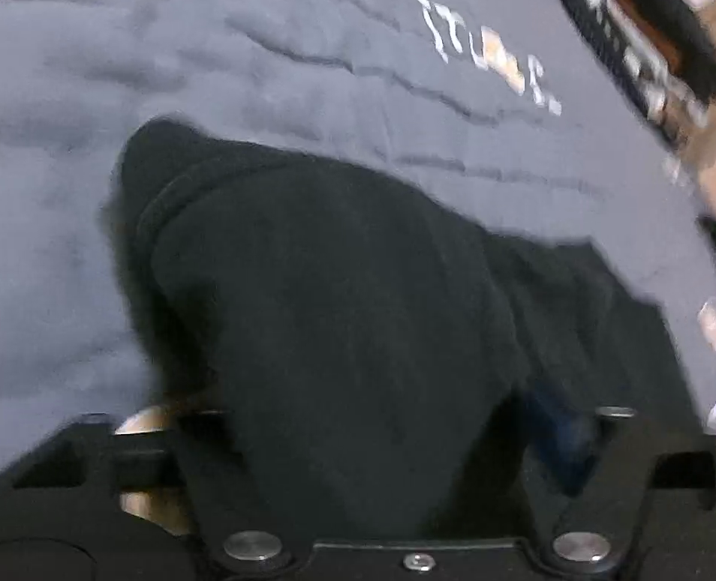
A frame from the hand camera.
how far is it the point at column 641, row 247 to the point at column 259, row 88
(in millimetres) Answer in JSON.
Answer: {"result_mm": 386}
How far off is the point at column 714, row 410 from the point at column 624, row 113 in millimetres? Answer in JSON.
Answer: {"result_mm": 488}
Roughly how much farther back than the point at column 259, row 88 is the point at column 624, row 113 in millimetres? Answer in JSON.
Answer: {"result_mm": 525}
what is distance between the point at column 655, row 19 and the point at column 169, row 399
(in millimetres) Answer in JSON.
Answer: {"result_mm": 1008}
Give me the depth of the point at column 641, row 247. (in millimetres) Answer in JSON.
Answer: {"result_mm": 448}
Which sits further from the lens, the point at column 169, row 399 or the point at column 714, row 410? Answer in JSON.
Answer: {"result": "point at column 714, row 410"}
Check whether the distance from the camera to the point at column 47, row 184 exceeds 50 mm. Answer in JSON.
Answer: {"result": true}
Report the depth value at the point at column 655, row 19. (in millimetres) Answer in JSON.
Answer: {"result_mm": 796}
